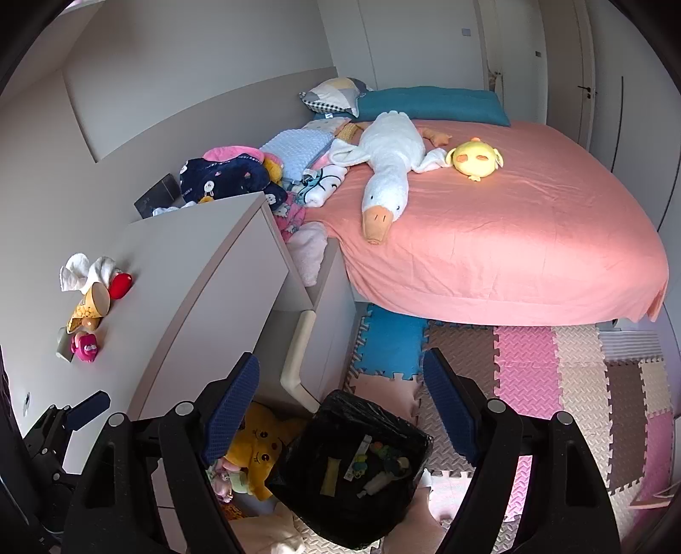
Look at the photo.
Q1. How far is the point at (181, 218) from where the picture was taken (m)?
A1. 0.422 m

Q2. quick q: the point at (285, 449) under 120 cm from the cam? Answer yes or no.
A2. yes

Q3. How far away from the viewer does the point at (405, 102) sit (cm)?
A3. 137.5 cm

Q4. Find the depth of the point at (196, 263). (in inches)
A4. 12.0 in

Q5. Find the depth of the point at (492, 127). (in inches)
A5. 48.5 in

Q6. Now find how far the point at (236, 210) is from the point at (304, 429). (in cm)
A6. 56.4 cm

